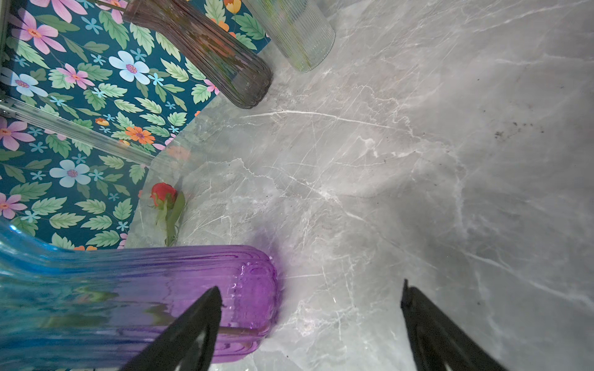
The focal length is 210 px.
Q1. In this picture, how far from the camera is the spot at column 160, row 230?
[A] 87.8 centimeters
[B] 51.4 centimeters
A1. [B] 51.4 centimeters

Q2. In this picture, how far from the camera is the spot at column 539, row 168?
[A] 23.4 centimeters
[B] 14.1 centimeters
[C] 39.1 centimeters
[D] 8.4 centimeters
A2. [B] 14.1 centimeters

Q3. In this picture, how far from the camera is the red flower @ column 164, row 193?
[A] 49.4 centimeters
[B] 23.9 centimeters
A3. [A] 49.4 centimeters

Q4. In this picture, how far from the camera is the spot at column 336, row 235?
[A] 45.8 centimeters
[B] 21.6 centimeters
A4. [B] 21.6 centimeters

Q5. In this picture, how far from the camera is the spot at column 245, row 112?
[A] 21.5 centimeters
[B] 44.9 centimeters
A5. [B] 44.9 centimeters

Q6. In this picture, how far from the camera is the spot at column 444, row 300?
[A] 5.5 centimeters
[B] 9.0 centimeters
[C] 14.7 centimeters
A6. [C] 14.7 centimeters

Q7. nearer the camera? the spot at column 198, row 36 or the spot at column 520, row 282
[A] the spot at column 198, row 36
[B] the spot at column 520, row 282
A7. [B] the spot at column 520, row 282

